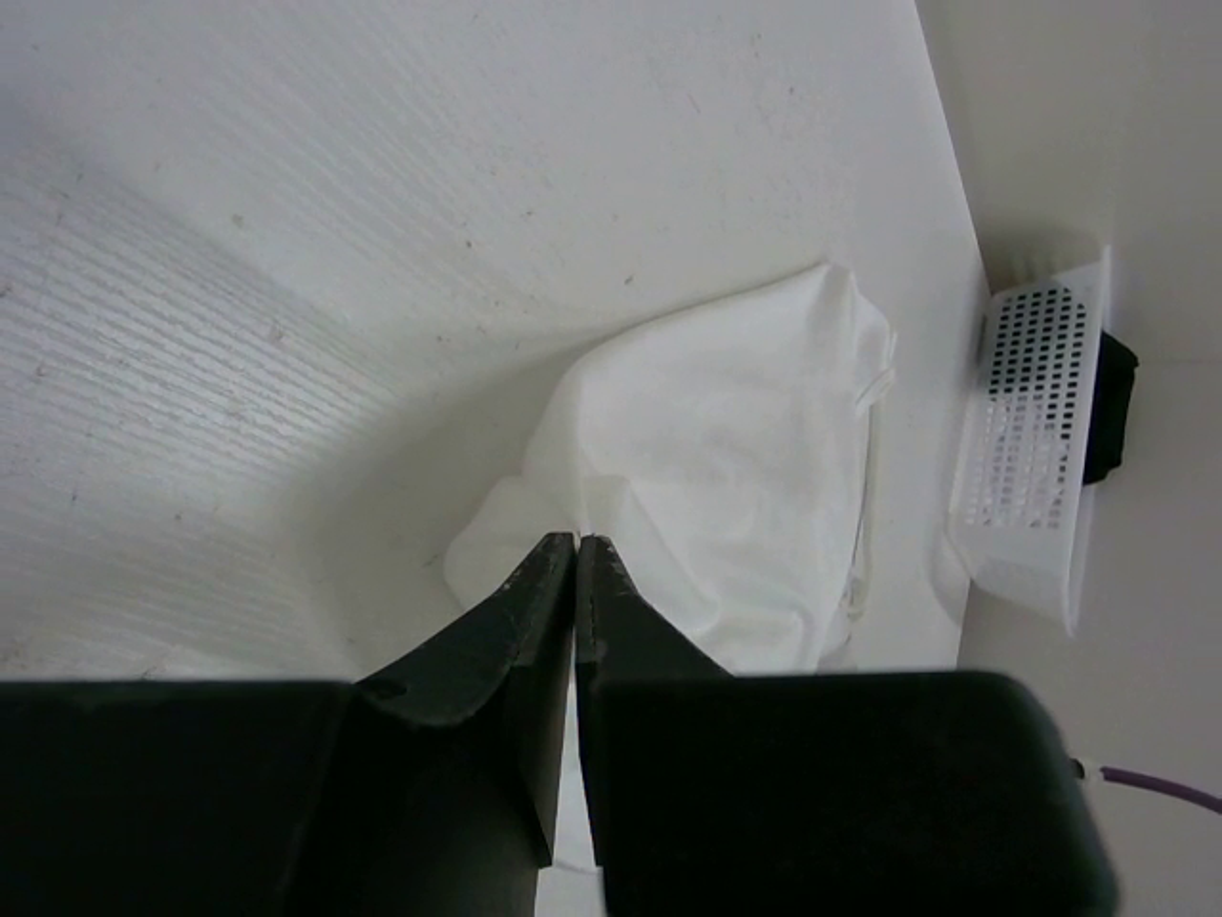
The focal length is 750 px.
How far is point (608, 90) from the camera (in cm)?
25.7
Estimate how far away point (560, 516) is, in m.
0.239
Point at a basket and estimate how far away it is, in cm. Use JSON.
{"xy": [1020, 507], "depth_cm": 66.5}
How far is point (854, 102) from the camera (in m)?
0.437
